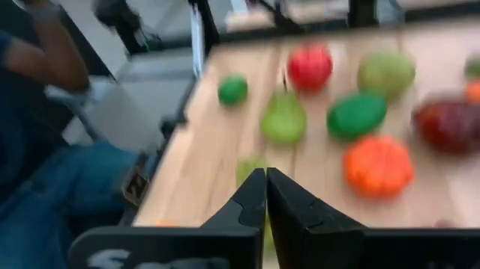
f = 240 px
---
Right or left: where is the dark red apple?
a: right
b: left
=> a
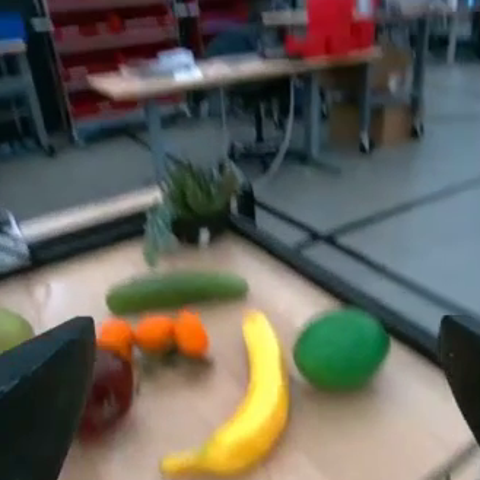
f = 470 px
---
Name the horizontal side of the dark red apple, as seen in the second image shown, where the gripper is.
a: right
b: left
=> a
